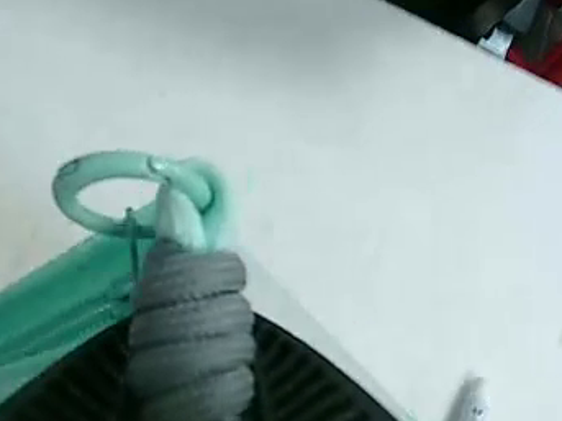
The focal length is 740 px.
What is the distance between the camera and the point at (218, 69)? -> Its depth is about 427 mm.
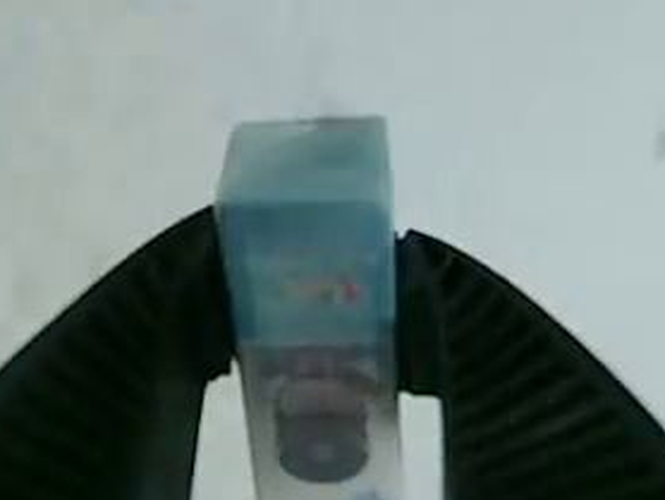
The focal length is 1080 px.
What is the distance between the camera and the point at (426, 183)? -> Its depth is about 328 mm.
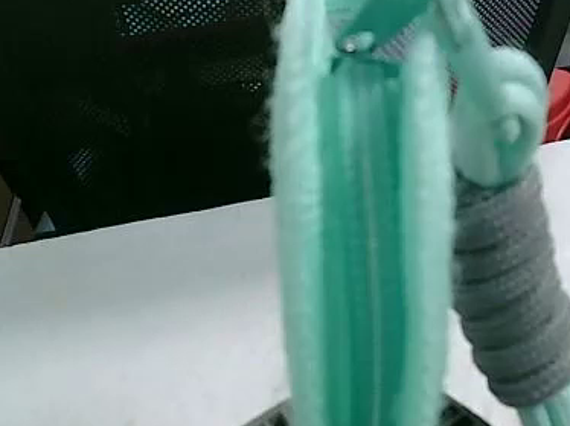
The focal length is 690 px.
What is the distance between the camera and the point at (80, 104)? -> Its depth is about 530 mm.
